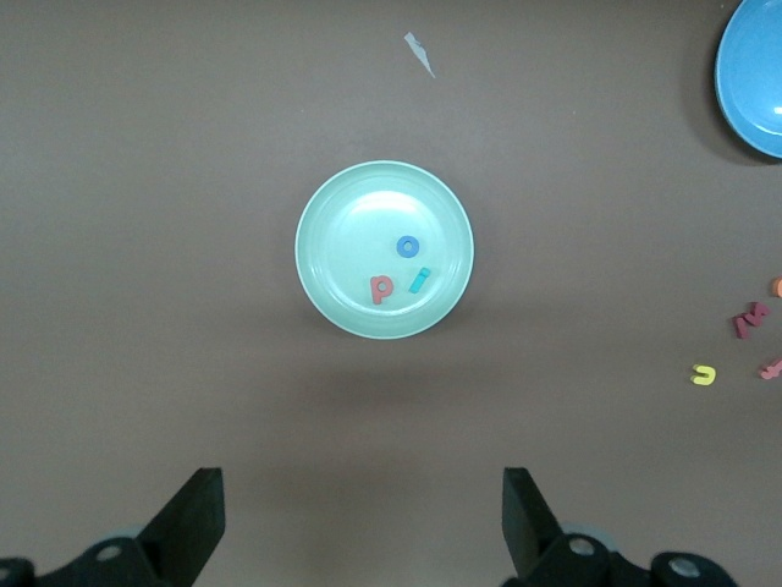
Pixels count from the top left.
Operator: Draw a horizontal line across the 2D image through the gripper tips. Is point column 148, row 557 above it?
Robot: no
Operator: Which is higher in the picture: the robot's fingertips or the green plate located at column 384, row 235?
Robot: the green plate located at column 384, row 235
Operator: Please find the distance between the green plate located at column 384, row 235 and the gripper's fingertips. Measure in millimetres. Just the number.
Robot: 397
